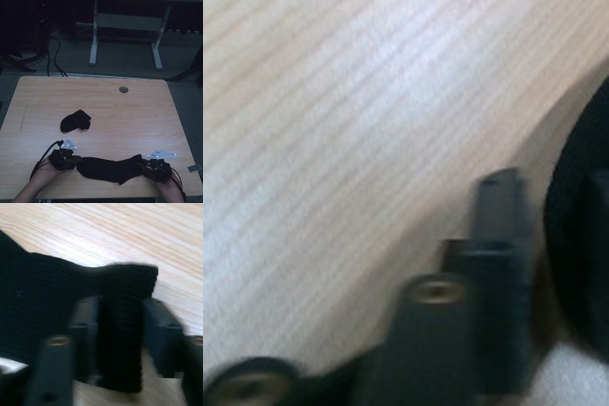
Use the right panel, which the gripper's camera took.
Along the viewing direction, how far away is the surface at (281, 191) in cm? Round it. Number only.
12
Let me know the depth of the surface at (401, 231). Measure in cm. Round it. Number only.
11
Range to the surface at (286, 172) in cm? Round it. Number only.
12
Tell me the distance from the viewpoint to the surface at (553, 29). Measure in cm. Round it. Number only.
13
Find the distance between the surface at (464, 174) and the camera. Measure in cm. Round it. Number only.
12
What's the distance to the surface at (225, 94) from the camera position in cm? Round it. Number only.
12
